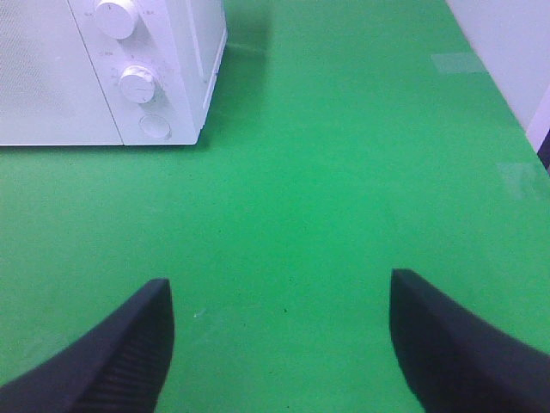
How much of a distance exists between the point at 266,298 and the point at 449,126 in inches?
13.49

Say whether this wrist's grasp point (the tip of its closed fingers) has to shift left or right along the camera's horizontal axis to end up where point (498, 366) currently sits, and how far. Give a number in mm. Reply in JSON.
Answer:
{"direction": "right", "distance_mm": 37}

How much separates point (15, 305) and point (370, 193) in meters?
0.373

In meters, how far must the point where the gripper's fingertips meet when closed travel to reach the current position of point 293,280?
0.294

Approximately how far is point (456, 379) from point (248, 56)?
67.5 centimetres

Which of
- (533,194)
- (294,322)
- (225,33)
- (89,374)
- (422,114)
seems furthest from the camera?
(225,33)

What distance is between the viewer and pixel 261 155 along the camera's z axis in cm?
53.6

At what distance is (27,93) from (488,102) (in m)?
0.580

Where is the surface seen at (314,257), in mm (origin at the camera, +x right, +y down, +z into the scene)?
(38, 67, 426)

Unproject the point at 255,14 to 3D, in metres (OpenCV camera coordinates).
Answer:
(-0.038, -0.331, 0.811)

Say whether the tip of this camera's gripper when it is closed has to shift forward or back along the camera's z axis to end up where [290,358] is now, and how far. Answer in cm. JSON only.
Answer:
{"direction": "forward", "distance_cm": 23.8}

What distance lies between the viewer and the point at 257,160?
1.738ft

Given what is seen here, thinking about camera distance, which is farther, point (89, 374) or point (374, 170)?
point (374, 170)

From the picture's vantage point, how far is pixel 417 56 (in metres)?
0.687

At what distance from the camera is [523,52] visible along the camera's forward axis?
55.5 centimetres

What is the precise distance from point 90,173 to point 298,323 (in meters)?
0.315

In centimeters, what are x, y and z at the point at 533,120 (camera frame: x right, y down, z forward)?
(31.8, -8.7, 53.6)

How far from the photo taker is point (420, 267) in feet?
1.362

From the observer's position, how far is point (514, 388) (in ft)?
0.214

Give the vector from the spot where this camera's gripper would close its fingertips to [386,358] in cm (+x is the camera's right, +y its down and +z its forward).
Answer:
(9.0, 10.6, 23.5)

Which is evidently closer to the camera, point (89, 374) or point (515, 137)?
point (89, 374)

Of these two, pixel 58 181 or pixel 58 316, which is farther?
pixel 58 181

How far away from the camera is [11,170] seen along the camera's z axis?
53.2 centimetres

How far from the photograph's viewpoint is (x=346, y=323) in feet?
1.240

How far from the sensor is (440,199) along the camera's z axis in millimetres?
476

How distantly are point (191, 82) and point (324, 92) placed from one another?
0.214 meters

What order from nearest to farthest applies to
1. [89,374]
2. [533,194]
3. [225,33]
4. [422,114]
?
[89,374] → [533,194] → [422,114] → [225,33]
